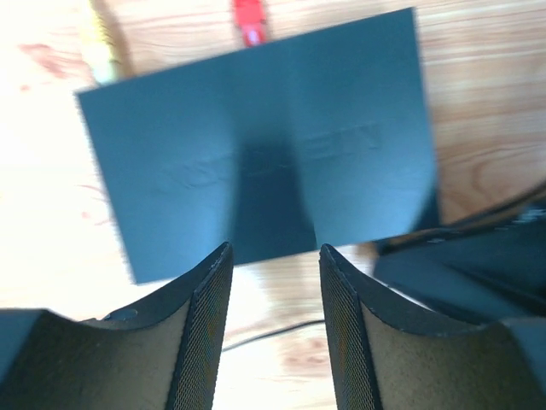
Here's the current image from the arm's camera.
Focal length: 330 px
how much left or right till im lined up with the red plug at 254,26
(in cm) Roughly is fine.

Left: 1 cm

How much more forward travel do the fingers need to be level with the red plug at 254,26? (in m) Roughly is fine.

Roughly 0.09 m

